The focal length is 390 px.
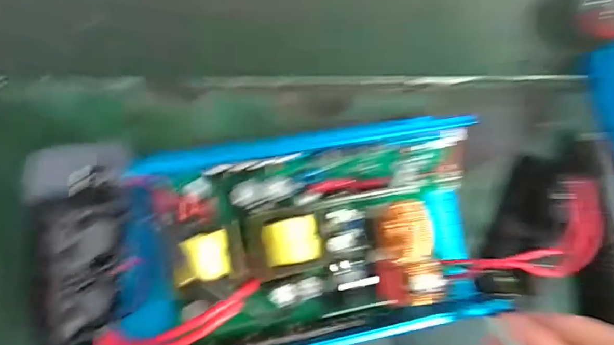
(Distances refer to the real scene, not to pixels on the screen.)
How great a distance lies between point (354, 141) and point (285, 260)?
102 mm

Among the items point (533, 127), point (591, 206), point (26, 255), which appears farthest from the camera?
point (533, 127)

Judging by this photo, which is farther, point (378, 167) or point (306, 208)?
point (378, 167)

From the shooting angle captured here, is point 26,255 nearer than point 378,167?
Yes

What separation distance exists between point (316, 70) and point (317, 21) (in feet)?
0.22

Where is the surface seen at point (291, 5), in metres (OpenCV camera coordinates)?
(-0.022, -0.236, 0.575)

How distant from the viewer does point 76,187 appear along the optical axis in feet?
0.68

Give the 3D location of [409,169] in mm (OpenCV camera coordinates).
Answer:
(79, -1, 306)

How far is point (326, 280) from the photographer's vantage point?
28.0cm

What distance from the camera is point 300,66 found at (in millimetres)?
591

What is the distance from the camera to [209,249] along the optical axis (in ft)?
0.80

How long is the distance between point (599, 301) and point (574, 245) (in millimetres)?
103

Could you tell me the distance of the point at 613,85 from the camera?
0.36 meters

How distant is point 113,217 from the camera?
0.22 metres

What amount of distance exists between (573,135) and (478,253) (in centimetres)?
13.7

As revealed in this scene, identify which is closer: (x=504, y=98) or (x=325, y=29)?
(x=504, y=98)

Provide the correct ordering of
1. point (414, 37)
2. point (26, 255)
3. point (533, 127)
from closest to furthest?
point (26, 255)
point (533, 127)
point (414, 37)

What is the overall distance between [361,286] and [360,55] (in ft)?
1.30

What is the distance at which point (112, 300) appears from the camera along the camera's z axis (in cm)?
23.1

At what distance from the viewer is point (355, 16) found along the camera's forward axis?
1.888 feet

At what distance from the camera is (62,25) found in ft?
1.31

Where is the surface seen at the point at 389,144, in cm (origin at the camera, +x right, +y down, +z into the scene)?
(6.2, -2.0, 29.9)
